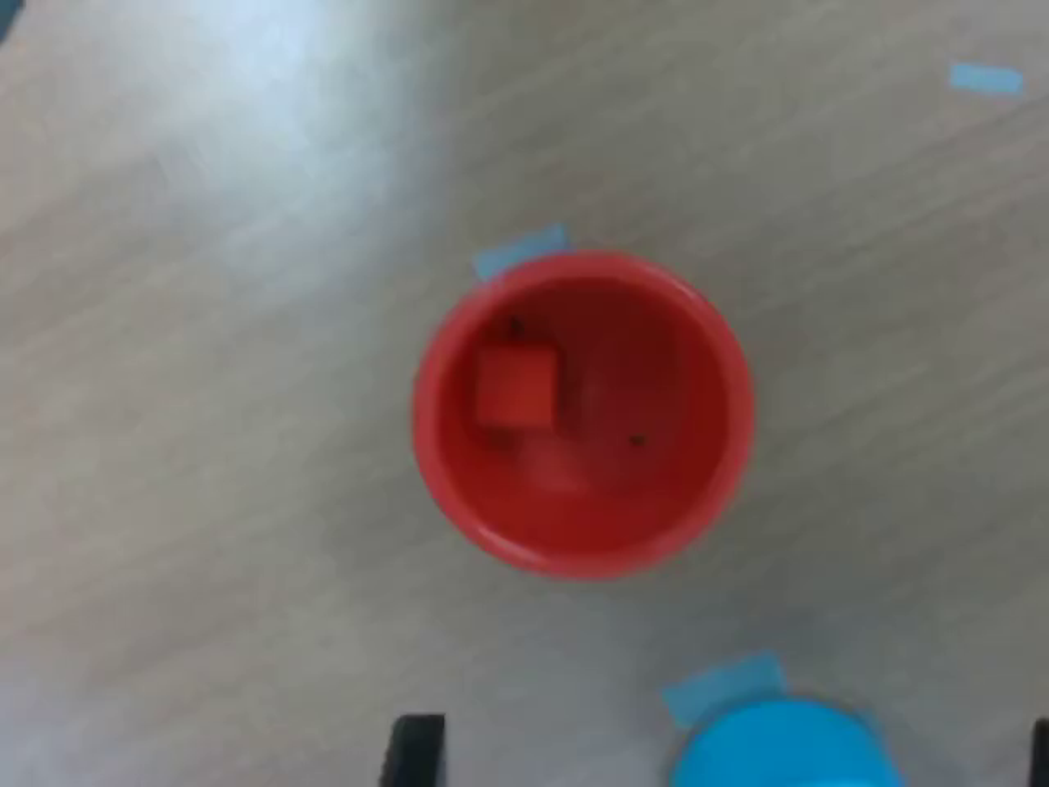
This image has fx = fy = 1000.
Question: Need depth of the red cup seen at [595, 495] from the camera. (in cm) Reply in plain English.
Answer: The red cup seen at [595, 495] sits 34.6 cm from the camera.

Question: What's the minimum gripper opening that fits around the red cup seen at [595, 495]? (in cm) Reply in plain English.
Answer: Side to side, the width of the red cup seen at [595, 495] is about 9.4 cm.

